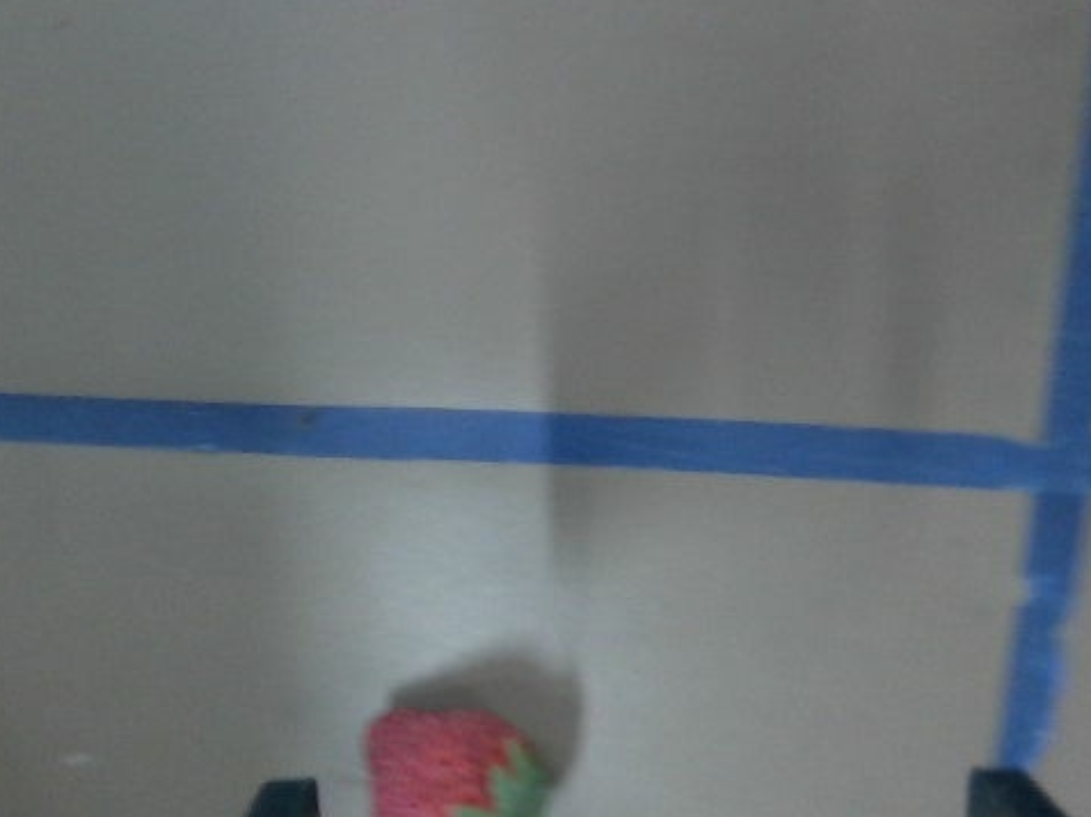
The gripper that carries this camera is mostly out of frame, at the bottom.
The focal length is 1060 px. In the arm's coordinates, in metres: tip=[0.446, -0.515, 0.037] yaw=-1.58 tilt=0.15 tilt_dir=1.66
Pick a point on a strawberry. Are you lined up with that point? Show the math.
Strawberry: pixel (458, 781)
Spot straight below the gripper: (656, 692)
Offset right in the image ≈ -0.033 m
Offset up in the image ≈ -0.008 m
Image right, in the arm's axes = (cos(yaw), sin(yaw)) = (cos(-1.58), sin(-1.58)) = (-0.009, -1.000)
Image up, in the arm's axes = (-sin(yaw), cos(yaw)) = (1.000, -0.009)
Move = offset right × image right + offset up × image up = -0.033 × (-0.009, -1.000) + (-0.008) × (1.000, -0.009) = (-0.008, 0.033) m
Target = tip + move = (0.446, -0.515) + (-0.008, 0.033) = (0.438, -0.482) m
Length of the move = √((-0.008)² + 0.033²) = 0.034 m
Lined up (within 0.02 m)? 0.034 ≥ 0.02, so no
